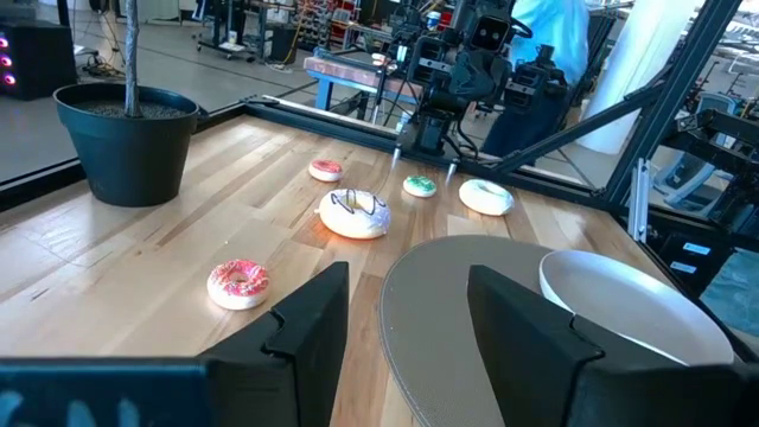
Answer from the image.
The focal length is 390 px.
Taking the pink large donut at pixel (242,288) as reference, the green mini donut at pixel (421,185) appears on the right side in the photo.
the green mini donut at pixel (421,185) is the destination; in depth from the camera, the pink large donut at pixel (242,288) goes farther
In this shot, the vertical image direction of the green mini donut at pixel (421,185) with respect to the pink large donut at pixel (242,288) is up.
